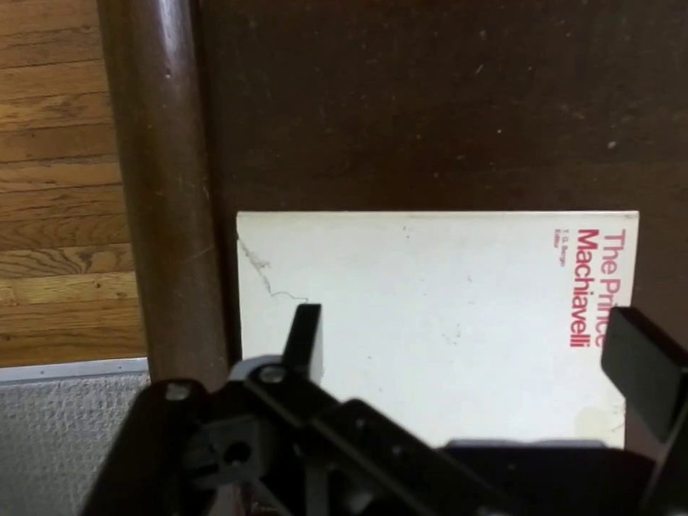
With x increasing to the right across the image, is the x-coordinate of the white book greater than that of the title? no
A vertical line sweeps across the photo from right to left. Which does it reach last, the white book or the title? the white book
